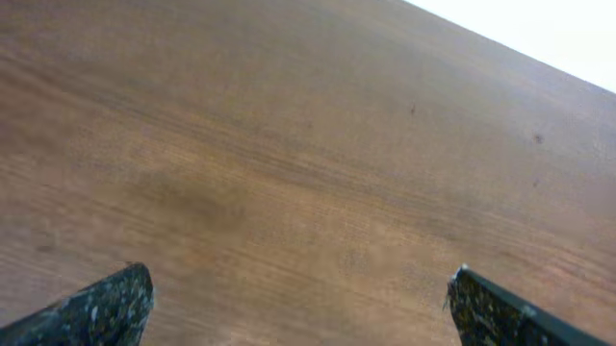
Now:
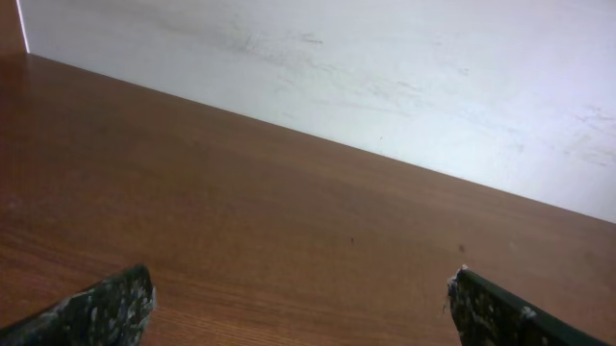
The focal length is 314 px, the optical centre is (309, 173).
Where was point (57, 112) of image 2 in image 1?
out of view
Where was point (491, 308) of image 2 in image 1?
on the gripper
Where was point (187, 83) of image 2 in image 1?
out of view
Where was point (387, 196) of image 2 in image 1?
[454, 72]
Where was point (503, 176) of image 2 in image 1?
[600, 67]
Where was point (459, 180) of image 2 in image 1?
[540, 67]
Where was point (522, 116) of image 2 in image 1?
out of view
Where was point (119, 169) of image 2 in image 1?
out of view
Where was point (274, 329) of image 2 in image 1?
[317, 199]
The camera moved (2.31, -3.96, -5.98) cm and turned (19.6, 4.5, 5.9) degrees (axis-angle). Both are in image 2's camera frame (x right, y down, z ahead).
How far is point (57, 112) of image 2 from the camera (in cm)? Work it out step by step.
In image 1: out of view, so can't triangulate
Estimated depth ≈ 43.6 cm
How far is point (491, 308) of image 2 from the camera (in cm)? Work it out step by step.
In image 1: it moves with the camera, so can't triangulate
Estimated depth ≈ 7.8 cm
